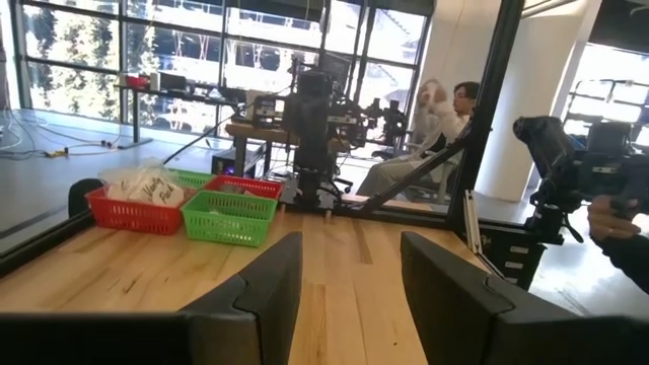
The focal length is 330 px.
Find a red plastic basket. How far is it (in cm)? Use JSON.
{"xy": [267, 189], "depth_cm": 75.9}
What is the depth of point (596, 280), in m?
2.495
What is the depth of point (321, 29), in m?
3.895
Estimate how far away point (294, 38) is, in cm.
393.8
